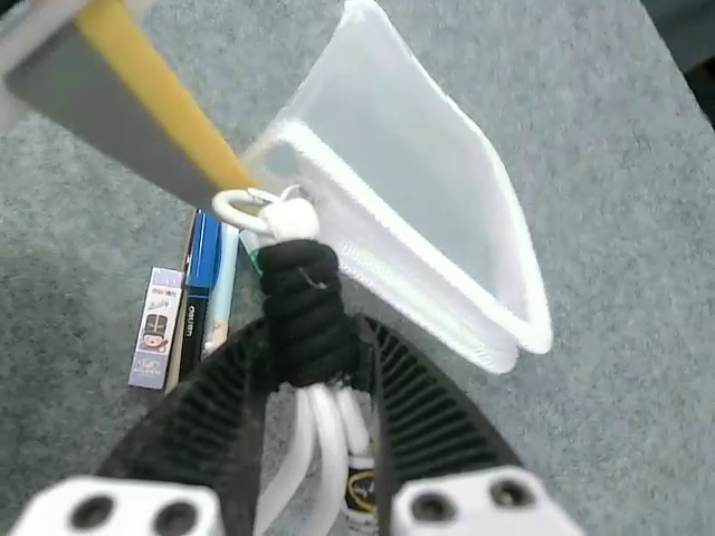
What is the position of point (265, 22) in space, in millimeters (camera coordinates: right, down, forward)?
(-53, -146, 310)

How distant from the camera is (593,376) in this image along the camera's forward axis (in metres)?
0.34

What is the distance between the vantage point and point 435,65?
0.34 m

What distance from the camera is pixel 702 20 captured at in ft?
3.33

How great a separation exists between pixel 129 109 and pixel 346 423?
0.279 feet

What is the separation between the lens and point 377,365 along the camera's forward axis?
0.367 ft

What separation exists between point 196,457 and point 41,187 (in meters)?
0.23

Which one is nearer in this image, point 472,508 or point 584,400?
point 472,508

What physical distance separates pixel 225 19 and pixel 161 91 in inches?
8.95

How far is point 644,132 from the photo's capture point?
38.7cm

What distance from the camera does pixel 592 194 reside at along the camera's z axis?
1.188 feet

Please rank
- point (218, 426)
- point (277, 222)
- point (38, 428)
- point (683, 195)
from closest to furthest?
point (218, 426) < point (277, 222) < point (38, 428) < point (683, 195)

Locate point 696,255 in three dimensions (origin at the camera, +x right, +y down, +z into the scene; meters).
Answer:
(0.259, -0.005, 0.383)

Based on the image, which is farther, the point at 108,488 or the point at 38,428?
the point at 38,428

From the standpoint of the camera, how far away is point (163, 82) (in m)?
0.11

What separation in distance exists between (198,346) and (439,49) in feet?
0.81

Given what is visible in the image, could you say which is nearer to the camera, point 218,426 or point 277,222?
point 218,426

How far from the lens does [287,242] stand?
0.399 feet

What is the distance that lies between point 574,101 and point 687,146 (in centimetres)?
10.7

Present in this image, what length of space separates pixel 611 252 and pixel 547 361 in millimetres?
95

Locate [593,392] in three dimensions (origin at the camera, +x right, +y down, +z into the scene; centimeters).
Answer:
(15.9, 8.6, 33.6)

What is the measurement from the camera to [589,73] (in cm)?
38.0

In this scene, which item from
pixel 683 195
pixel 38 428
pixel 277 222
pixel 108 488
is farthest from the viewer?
pixel 683 195
